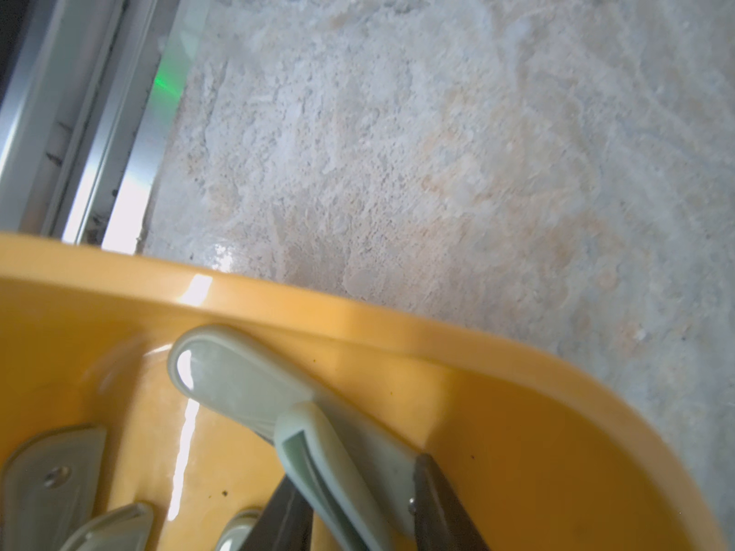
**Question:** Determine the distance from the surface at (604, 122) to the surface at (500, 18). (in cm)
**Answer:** ~6.0 cm

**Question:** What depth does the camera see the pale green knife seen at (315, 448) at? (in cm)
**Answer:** Estimated at 7.3 cm.

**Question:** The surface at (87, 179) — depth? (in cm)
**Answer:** That's 11.4 cm.

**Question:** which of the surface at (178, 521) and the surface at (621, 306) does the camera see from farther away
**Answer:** That would be the surface at (621, 306).

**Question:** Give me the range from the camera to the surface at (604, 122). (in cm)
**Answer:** Depth: 13.6 cm.

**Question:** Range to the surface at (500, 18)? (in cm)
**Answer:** Around 13.5 cm.

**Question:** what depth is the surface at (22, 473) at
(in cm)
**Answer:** Maybe 8.3 cm.

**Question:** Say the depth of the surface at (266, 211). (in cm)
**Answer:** 11.8 cm from the camera.

